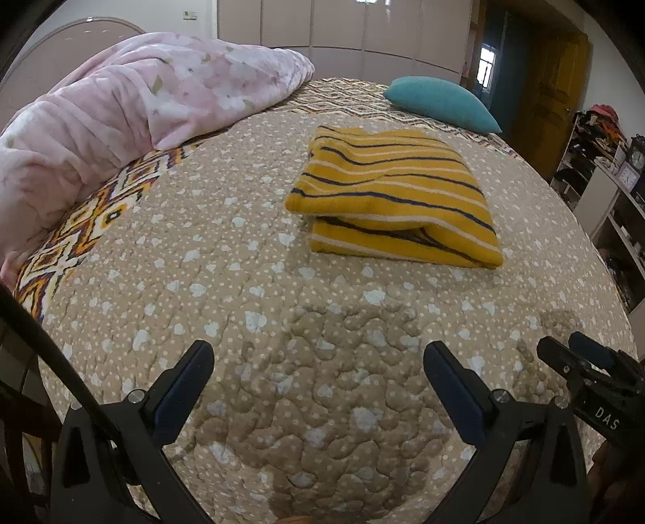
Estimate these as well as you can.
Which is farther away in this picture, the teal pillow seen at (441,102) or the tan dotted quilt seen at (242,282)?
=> Checking the teal pillow seen at (441,102) against the tan dotted quilt seen at (242,282), the farther from the camera turns out to be the teal pillow.
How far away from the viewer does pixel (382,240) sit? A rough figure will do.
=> In this image, the depth of pixel (382,240) is roughly 21 cm.
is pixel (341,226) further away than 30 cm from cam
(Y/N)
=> N.
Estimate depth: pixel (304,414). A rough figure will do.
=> Pixel (304,414) lies at roughly 13 cm from the camera.
